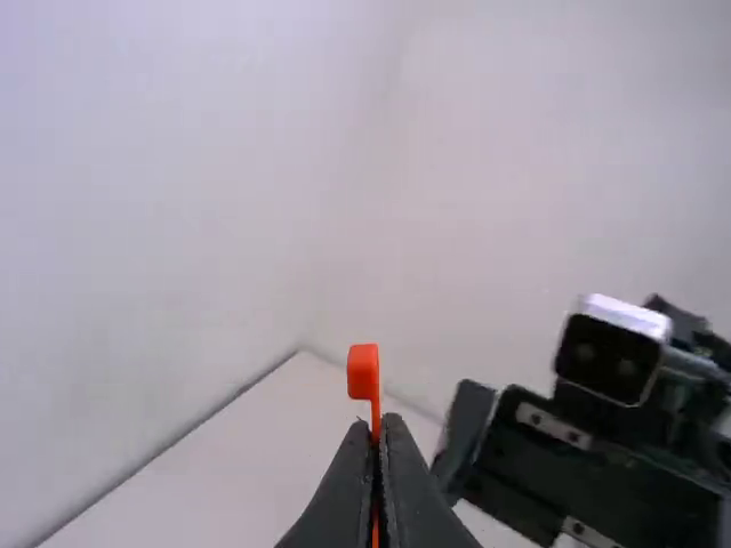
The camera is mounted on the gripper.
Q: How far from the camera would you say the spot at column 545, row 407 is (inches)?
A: About 9.1 in
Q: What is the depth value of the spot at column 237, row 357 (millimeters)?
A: About 802 mm
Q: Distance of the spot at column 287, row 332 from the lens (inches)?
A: About 38.4 in
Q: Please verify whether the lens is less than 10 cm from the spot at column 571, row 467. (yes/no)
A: No
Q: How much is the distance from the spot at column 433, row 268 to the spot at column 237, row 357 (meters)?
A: About 0.440 m
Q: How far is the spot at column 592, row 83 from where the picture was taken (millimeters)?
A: About 802 mm
